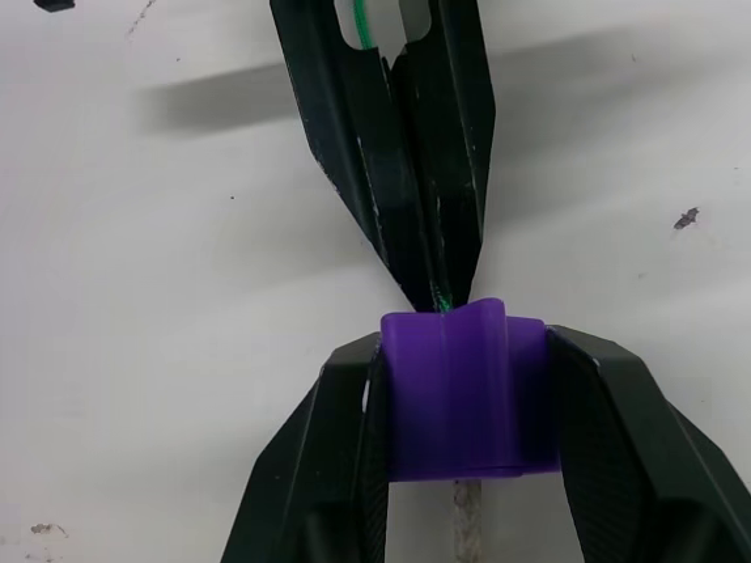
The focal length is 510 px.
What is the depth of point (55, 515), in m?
0.105
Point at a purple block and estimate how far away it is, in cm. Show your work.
Location: (461, 386)
Edges: (465, 305), (473, 478)
Size in pixels = √((473 - 465)² + (478 - 305)²) = 173 px
Physical size ≈ 2.7 cm
Depth = focal length × physical size / size in pixels = 510 × 2.7 / 173 = 8.0 cm
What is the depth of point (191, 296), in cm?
11.6
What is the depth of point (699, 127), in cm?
12.8
